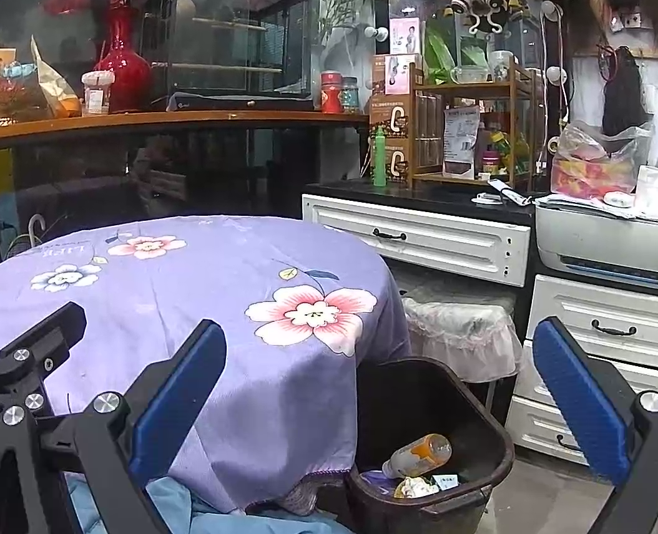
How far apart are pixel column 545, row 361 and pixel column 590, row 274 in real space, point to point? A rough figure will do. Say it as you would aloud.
thirty inches
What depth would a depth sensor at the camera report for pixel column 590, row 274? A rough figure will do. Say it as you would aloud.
twenty-seven inches
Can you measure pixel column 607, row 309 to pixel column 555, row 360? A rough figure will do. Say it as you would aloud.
thirty-two inches
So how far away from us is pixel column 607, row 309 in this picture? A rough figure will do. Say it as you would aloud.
twenty-seven inches
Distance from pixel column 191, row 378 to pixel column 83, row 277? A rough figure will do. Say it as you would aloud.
twenty-three inches
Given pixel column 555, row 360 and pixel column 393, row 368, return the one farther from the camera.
pixel column 393, row 368
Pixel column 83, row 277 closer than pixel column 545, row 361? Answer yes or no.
no
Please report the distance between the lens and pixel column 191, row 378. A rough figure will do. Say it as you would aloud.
four inches
